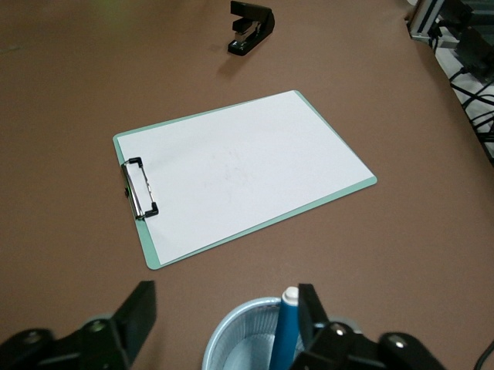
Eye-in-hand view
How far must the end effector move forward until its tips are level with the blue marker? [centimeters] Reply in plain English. The blue marker lies ahead of the gripper tips, along the gripper axis, by 2.6 cm.
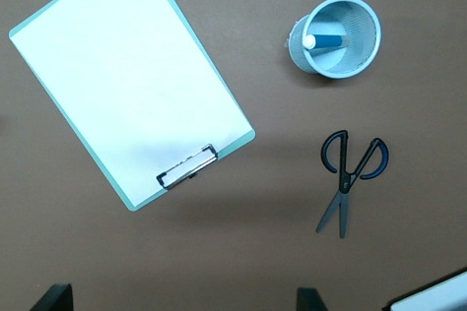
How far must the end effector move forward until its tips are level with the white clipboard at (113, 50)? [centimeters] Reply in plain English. The white clipboard lies ahead of the gripper tips, along the gripper axis, by 38.9 cm.
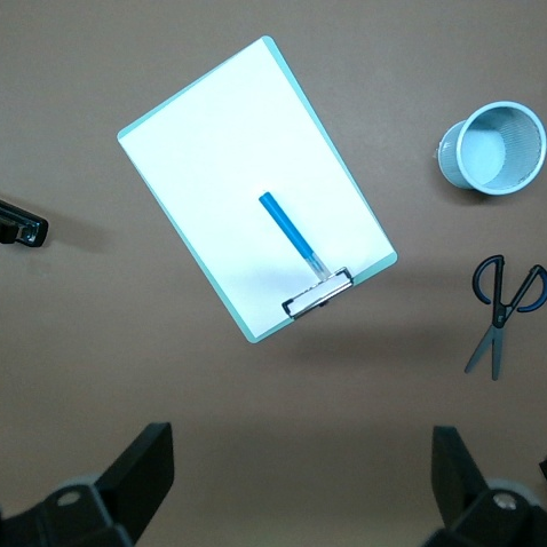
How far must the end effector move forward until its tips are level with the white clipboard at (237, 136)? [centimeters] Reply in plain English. The white clipboard lies ahead of the gripper tips, along the gripper axis, by 39.4 cm.
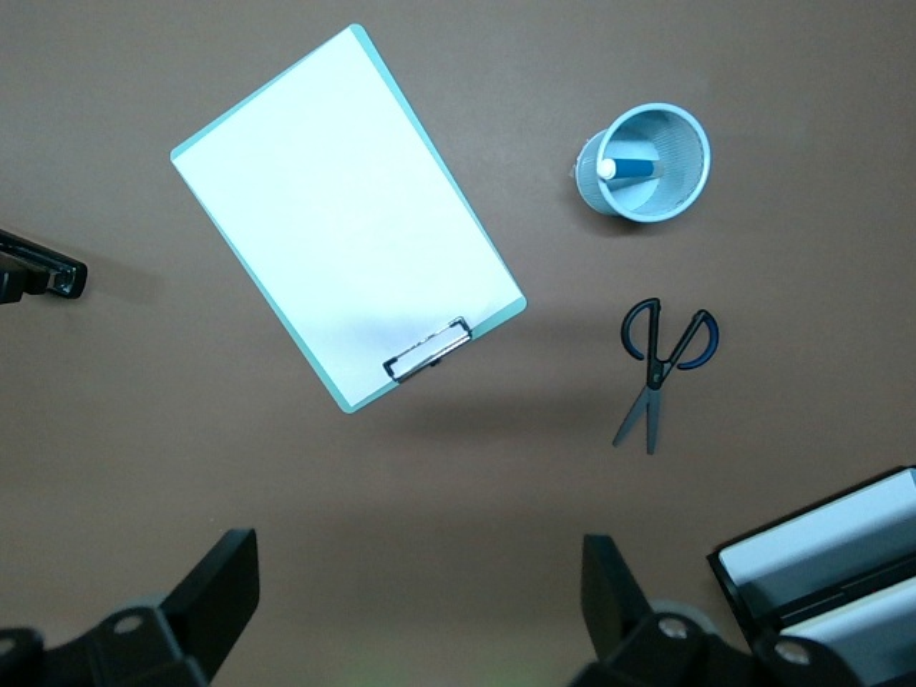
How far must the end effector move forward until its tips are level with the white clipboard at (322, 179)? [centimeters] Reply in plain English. The white clipboard lies ahead of the gripper tips, along the gripper axis, by 39.1 cm.
